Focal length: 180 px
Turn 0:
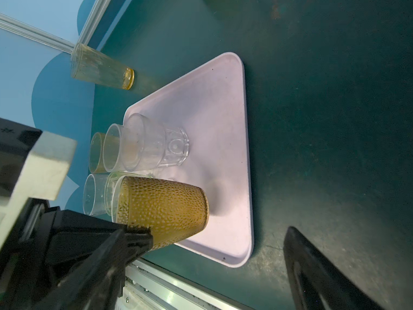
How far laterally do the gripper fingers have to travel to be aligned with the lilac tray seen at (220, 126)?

1.3 inches right

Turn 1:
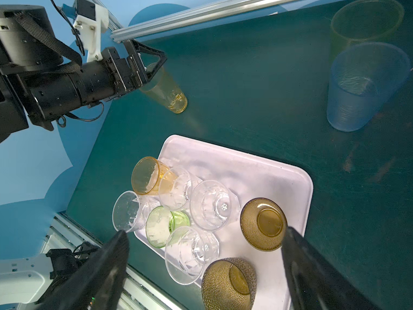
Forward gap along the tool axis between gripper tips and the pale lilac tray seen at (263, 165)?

10.5 inches

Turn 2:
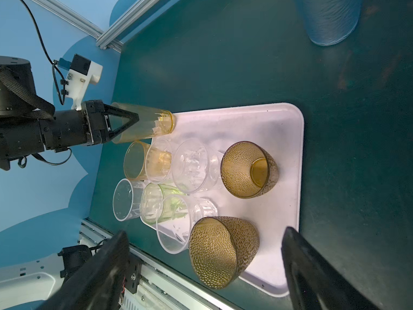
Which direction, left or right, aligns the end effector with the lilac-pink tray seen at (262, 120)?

Right

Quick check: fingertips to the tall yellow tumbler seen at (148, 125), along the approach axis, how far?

12.5 inches

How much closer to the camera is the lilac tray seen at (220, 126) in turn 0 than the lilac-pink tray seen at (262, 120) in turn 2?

2.3 inches

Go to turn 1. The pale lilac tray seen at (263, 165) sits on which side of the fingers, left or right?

Right

